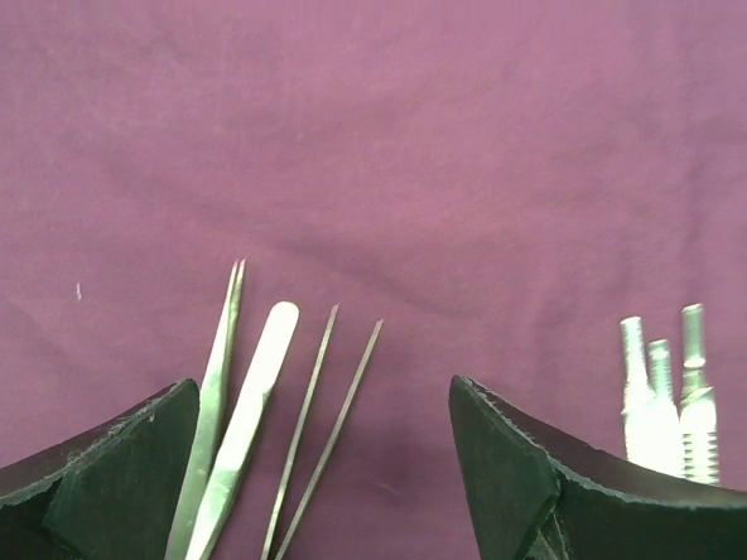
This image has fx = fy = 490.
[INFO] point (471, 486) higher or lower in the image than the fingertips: lower
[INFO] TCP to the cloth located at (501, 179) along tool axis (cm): 7.3
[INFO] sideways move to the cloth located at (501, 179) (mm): right: 64
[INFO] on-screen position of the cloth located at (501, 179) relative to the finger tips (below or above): above
